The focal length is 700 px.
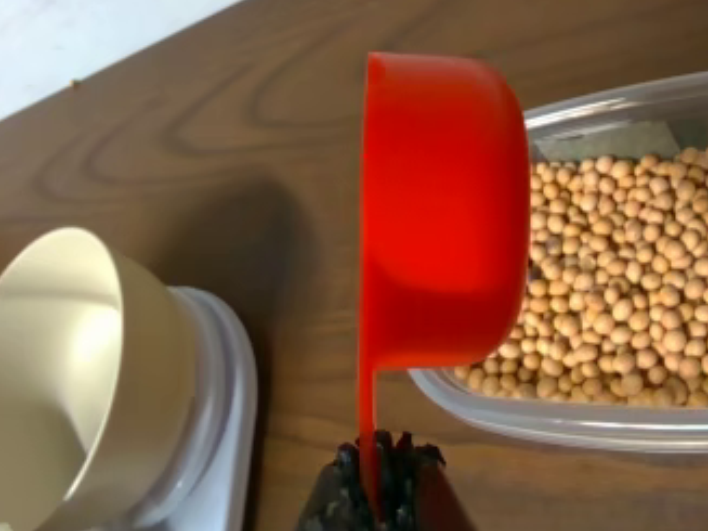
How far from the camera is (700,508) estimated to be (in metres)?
0.254

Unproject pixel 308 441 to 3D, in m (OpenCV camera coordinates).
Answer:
(-0.024, 0.093, 0.373)

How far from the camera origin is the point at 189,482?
1.221 feet

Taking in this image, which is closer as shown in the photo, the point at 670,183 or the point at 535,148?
the point at 670,183

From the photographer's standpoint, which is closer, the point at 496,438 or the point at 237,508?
the point at 496,438

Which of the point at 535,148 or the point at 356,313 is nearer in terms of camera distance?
the point at 535,148

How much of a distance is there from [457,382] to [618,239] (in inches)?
3.03

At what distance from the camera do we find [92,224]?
0.580 meters

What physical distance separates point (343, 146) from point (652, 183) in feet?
0.703

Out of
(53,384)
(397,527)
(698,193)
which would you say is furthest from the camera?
(53,384)

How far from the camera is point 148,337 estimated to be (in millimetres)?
341

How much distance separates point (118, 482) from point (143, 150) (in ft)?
1.006

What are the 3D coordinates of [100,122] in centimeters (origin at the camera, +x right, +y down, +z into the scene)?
(-22.5, -12.7, 62.6)

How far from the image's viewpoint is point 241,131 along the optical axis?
0.493m

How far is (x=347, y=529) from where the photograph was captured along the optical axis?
0.077 meters

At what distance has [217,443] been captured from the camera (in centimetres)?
37.5

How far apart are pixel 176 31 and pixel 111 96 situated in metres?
0.089

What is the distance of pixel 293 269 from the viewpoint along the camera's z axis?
420 mm

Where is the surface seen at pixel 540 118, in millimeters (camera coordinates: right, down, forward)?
(70, -55, 262)

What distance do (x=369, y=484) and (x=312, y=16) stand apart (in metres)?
0.445

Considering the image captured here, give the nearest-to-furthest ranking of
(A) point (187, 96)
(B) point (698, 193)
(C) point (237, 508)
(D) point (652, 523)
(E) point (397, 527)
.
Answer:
(E) point (397, 527)
(B) point (698, 193)
(D) point (652, 523)
(C) point (237, 508)
(A) point (187, 96)

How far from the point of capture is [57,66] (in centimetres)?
65.5

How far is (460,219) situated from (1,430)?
40.6cm
